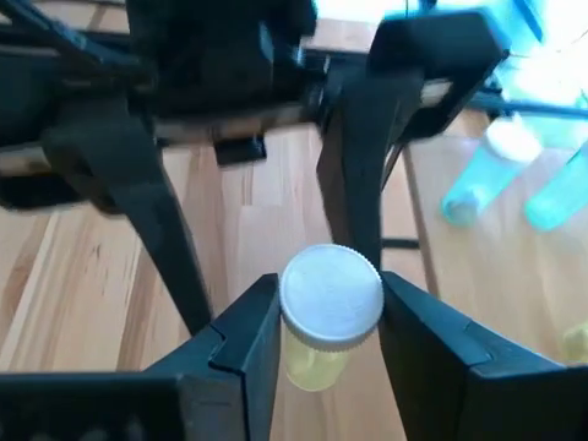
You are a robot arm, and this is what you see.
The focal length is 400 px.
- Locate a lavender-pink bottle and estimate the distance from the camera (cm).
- There isn't a lavender-pink bottle in this view.
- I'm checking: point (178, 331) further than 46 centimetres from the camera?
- no
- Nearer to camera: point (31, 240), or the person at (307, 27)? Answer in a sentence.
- I can't see the person here.
